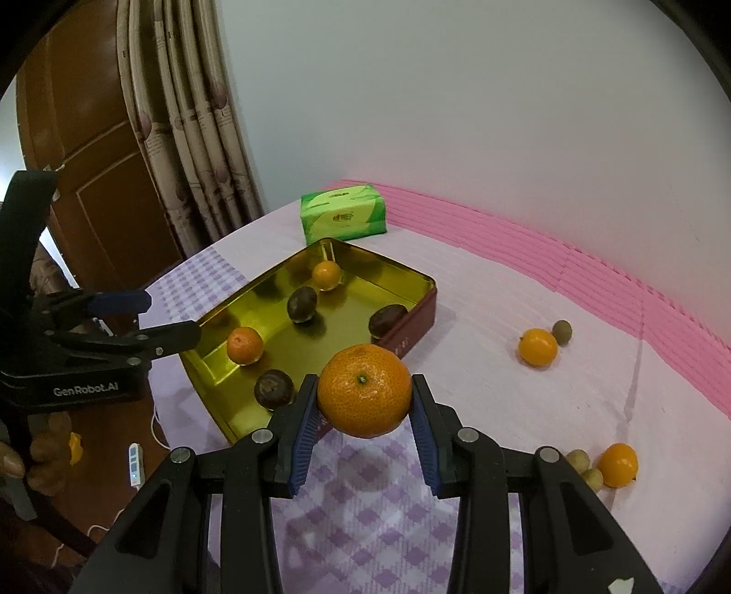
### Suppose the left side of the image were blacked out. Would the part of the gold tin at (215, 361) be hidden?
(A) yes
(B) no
A

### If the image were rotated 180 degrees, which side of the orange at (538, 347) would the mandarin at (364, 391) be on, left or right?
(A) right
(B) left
A

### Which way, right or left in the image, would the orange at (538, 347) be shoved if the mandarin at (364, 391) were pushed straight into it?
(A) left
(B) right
B

